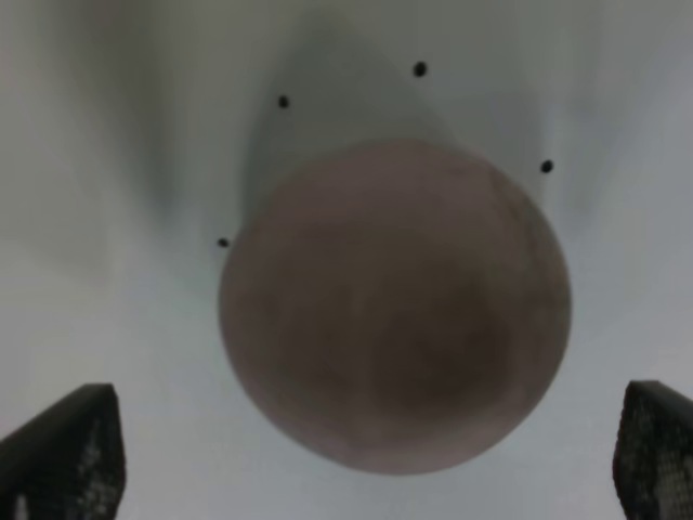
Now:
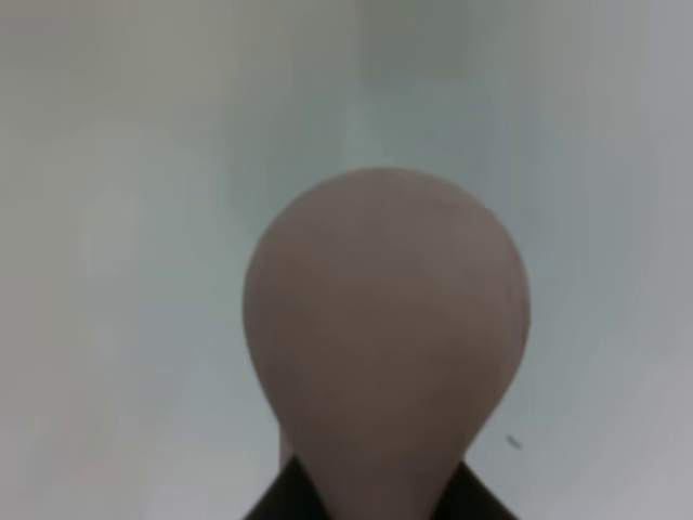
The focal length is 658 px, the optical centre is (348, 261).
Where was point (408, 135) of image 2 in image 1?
out of view
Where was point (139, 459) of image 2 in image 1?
out of view
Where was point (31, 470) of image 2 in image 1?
out of view
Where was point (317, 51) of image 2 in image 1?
out of view
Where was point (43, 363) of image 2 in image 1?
out of view
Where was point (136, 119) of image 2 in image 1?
out of view
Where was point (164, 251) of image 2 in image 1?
out of view
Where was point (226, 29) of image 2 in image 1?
out of view
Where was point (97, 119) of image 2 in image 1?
out of view
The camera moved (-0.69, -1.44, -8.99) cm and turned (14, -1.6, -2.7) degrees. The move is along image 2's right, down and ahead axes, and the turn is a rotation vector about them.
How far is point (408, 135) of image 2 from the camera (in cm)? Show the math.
Match in image 1: out of view, so can't triangulate
Depth by eye: about 23.3 cm
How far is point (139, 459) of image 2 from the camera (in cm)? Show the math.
Match in image 1: out of view, so can't triangulate
Depth by eye: about 24.8 cm
